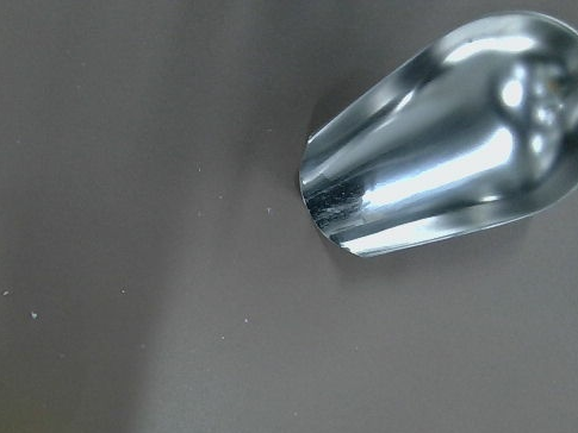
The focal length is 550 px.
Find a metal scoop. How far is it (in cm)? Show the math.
Pixel: (485, 130)
Edges: (427, 48), (513, 220)
Size in pixels = sqrt((513 - 427)^2 + (220 - 48)^2) = 192 px
True size: about 9.6 cm
Distance from the camera = focal length * true size / size in pixels = 550 * 9.6 / 192 = 27.5 cm
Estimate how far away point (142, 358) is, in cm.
31.2
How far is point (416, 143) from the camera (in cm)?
28.3
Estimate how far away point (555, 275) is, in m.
0.309
